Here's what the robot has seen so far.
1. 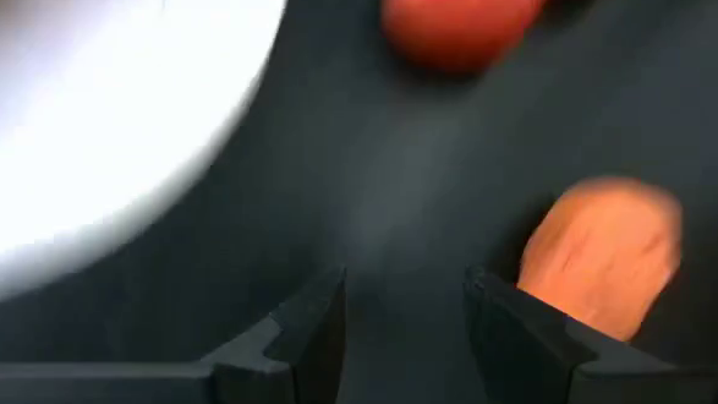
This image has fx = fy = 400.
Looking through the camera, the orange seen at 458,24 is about 182 millimeters away.
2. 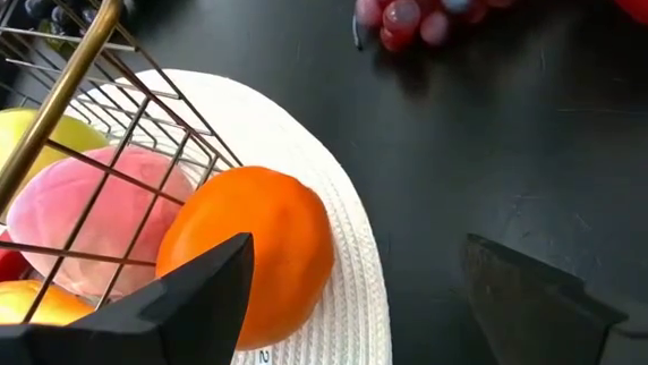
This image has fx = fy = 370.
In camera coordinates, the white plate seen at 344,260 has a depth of 180 millimeters.
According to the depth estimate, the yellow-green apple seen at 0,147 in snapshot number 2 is 196 millimeters from the camera.
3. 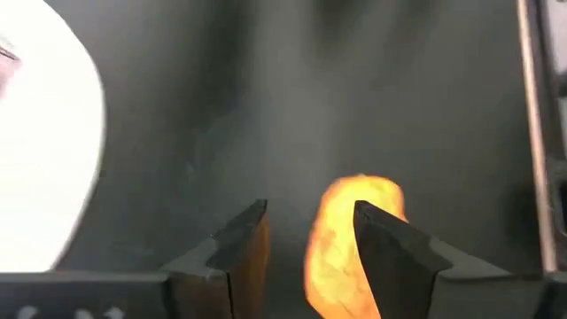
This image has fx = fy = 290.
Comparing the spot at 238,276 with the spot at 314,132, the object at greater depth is the spot at 314,132.
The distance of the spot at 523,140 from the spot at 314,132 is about 168 millimeters.
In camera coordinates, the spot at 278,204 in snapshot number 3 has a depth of 212 millimeters.
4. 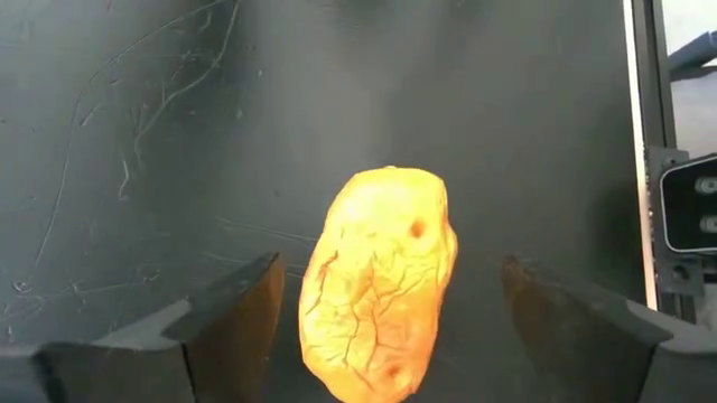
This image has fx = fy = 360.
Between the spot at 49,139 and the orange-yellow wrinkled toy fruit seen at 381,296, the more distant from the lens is the spot at 49,139.
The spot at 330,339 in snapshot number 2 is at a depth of 169 millimeters.
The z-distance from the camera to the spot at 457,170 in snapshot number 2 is 180 millimeters.
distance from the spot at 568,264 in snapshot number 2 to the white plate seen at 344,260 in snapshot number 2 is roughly 96 millimeters
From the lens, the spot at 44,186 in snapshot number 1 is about 195 millimeters away.
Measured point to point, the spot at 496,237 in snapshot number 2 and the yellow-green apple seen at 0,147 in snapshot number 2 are 258 millimeters apart.
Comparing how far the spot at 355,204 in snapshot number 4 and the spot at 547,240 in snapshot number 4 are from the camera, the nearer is the spot at 355,204 in snapshot number 4.
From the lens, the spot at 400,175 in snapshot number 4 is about 137 millimeters away.
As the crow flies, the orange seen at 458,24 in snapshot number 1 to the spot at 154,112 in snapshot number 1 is 155 millimeters.
